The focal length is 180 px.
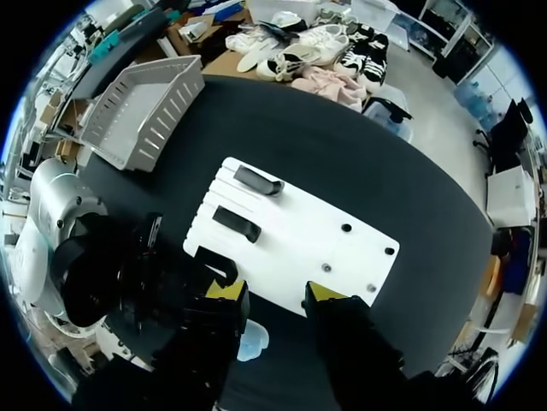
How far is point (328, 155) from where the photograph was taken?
0.254 m

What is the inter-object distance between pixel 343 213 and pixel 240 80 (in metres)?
0.316

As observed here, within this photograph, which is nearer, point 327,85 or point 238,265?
point 238,265

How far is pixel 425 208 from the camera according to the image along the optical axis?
0.237 metres

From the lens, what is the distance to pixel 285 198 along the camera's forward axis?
0.245 m

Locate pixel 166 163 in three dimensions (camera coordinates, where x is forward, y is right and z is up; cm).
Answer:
(27.2, -20.1, 9.4)

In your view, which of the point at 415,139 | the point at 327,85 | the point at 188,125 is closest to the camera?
the point at 188,125

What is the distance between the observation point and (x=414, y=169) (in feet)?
0.800

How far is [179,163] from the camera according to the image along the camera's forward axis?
0.884 ft

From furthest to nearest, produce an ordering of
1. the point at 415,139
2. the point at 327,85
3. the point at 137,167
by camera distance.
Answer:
1. the point at 415,139
2. the point at 327,85
3. the point at 137,167

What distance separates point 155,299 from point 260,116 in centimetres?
28.9

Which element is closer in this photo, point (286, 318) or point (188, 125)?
point (286, 318)

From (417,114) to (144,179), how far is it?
1871mm

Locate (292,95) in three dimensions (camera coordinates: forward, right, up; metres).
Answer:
(0.269, 0.027, 0.212)

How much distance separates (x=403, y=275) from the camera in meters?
0.230

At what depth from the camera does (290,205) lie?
0.244m

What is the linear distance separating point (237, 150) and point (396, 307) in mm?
369

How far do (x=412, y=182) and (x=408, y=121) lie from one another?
1012 millimetres

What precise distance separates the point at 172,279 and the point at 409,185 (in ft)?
1.129

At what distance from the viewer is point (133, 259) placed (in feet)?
0.361

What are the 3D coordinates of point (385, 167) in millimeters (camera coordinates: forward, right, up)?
(247, 174, 77)

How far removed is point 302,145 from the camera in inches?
10.15

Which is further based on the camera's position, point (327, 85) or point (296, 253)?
point (327, 85)
